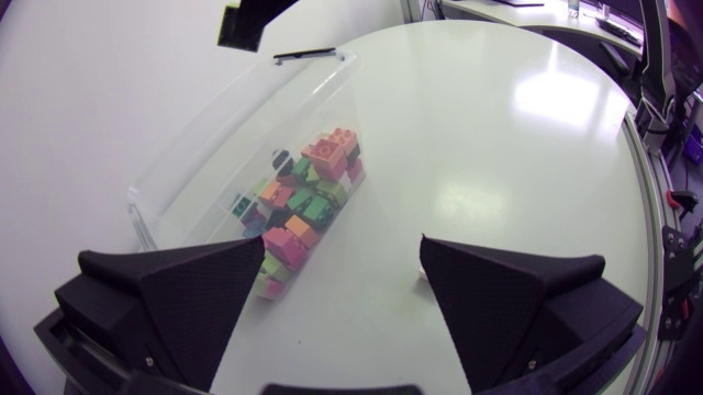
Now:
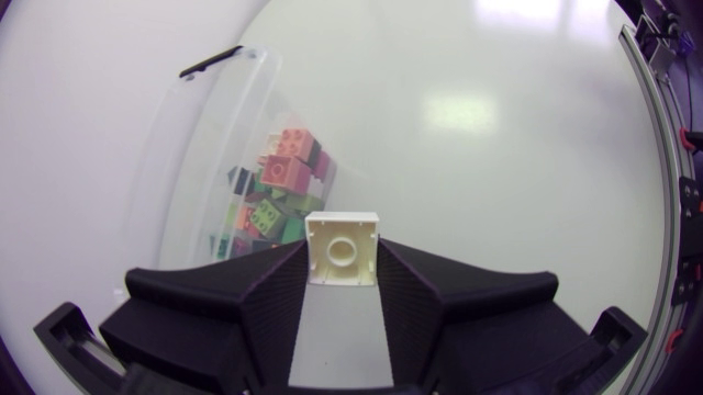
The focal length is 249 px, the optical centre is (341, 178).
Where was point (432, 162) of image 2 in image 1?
[444, 189]
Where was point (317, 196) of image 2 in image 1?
[345, 190]
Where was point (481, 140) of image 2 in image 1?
[487, 181]
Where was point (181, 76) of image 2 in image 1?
[275, 57]
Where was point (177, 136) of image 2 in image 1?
[246, 103]
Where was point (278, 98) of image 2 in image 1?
[349, 93]
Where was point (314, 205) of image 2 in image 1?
[341, 194]
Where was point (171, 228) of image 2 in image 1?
[206, 171]
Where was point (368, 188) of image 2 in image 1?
[386, 197]
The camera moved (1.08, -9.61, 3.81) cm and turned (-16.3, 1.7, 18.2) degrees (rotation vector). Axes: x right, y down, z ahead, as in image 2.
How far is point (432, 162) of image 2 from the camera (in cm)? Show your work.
Same point in image 1: (444, 189)
Lens distortion: small
With the camera's turn undone = (444, 189) rotated by (16.3, -1.7, -18.2) degrees = (427, 85)
Parallax in y = 85 - 162 = -77 px
Pixels from centre = 85 - 178 = -93 px
Depth = (focal length * move down - pixels from centre * move ahead) / parallax = (249 * (-9.61) - (-93) * 3.81) / (-77) = (-2392.89 - (-354.33)) / (-77) = -2038.56 / (-77) = 26.5 cm
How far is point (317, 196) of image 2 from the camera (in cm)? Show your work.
Same point in image 1: (345, 190)
Lens distortion: small
With the camera's turn undone = (345, 190) rotated by (16.3, -1.7, -18.2) degrees = (330, 119)
Parallax in y = 119 - 196 = -77 px
Pixels from centre = 119 - 178 = -59 px
Depth = (focal length * move down - pixels from centre * move ahead) / parallax = (249 * (-9.61) - (-59) * 3.81) / (-77) = (-2392.89 - (-224.79)) / (-77) = -2168.1 / (-77) = 28.2 cm
